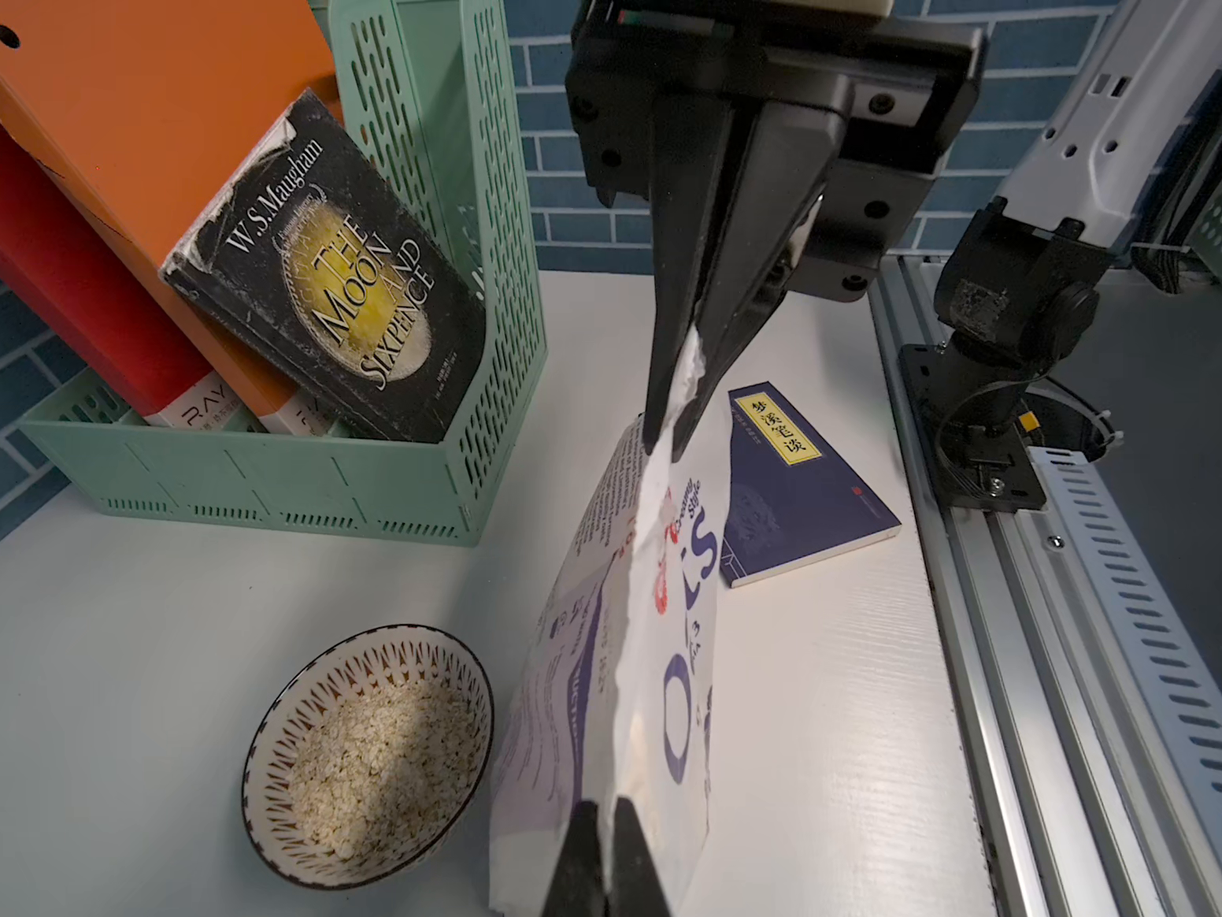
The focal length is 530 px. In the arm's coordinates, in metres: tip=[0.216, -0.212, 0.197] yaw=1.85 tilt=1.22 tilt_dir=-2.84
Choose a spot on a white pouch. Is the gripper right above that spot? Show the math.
White pouch: pixel (606, 733)
Where the gripper would land: (603, 807)
Error right in the image ≈ 0.003 m
Error up in the image ≈ 0.005 m
Image right, in the arm's axes = (cos(yaw), sin(yaw)) = (cos(1.85), sin(1.85)) = (-0.276, 0.961)
Image up, in the arm's axes = (-sin(yaw), cos(yaw)) = (-0.961, -0.276)
Move = error right * image right + error up * image up = 0.003 * (-0.276, 0.961) + 0.005 * (-0.961, -0.276) = (-0.006, 0.002) m
New position = tip + move = (0.216, -0.212) + (-0.006, 0.002) = (0.210, -0.210) m
Length of the move = sqrt((-0.006)^2 + 0.002^2) = 0.006 m
Lined up (within 0.02 m)? 0.006 < 0.02, so yes
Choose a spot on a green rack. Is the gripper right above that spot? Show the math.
Green rack: pixel (333, 484)
Where the gripper would land: (603, 807)
Error right in the image ≈ -0.190 m
Error up in the image ≈ 0.227 m
Image right, in the arm's axes = (cos(yaw), sin(yaw)) = (cos(1.85), sin(1.85)) = (-0.276, 0.961)
Image up, in the arm's axes = (-sin(yaw), cos(yaw)) = (-0.961, -0.276)
Move = error right * image right + error up * image up = -0.190 * (-0.276, 0.961) + 0.227 * (-0.961, -0.276) = (-0.166, -0.245) m
New position = tip + move = (0.216, -0.212) + (-0.166, -0.245) = (0.050, -0.457) m
Length of the move = sqrt((-0.166)^2 + (-0.245)^2) = 0.296 m
Lined up (within 0.02 m)? 0.296 >= 0.02, so no
